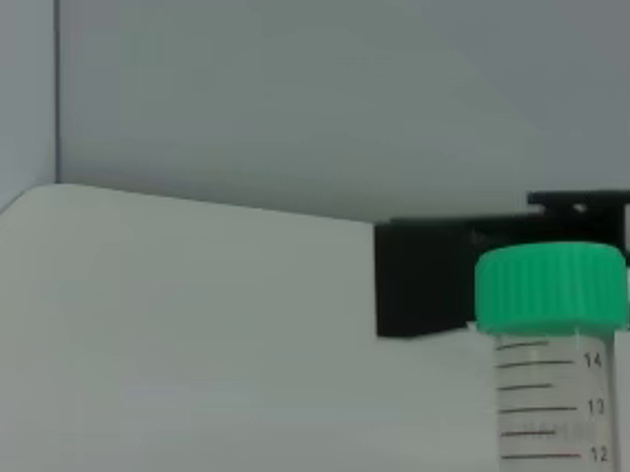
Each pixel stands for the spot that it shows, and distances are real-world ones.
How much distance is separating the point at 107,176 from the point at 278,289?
17.6cm

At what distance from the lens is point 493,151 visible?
0.792 meters

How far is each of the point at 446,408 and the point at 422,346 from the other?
5.9cm

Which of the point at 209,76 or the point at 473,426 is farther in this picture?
the point at 209,76

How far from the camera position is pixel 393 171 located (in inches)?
31.77

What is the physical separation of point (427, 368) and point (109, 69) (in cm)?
29.0

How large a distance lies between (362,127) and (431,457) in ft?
0.892

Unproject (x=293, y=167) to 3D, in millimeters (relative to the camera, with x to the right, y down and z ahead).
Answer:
(-13, -42, 816)

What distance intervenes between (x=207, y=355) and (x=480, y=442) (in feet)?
0.448

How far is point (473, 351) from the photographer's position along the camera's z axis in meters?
0.676

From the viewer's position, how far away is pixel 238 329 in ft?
2.203

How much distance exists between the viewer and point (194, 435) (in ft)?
1.893

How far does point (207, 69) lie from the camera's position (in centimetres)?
80.2

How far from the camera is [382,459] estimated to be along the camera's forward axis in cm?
57.5

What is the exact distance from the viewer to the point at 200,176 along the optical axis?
82.9cm

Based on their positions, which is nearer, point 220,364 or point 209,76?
point 220,364

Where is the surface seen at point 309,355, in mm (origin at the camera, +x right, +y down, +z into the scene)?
(-3, 58, 654)

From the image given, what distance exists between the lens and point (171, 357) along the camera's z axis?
639 mm

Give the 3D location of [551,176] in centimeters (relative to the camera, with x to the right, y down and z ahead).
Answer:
(13.6, -3.5, 79.2)

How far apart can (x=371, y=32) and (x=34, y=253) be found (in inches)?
9.03
